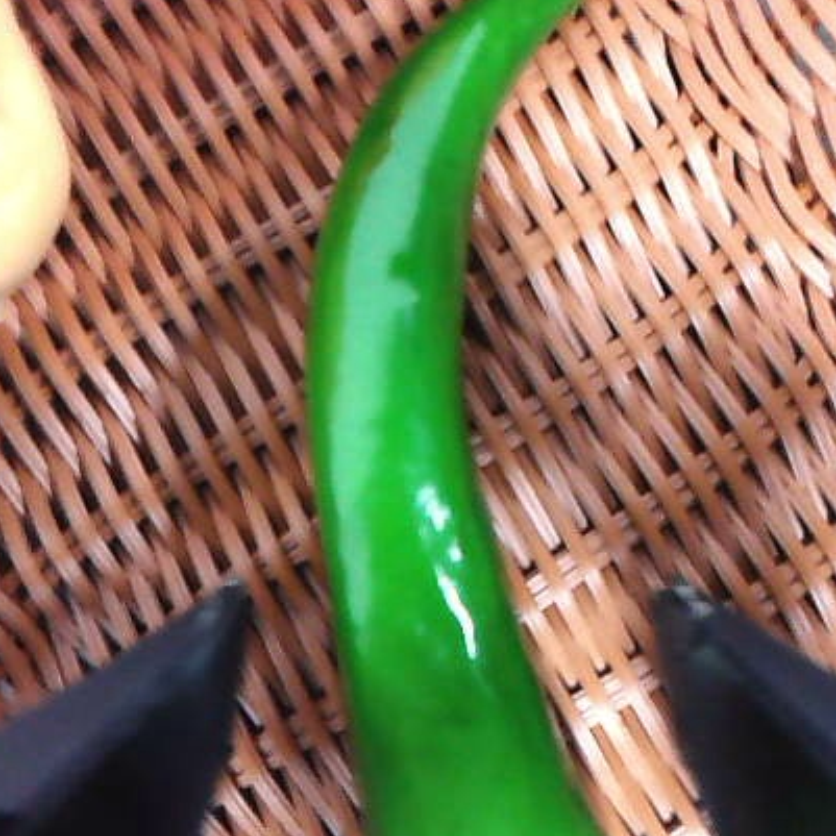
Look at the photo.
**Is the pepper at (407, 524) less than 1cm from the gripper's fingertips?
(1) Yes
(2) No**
2

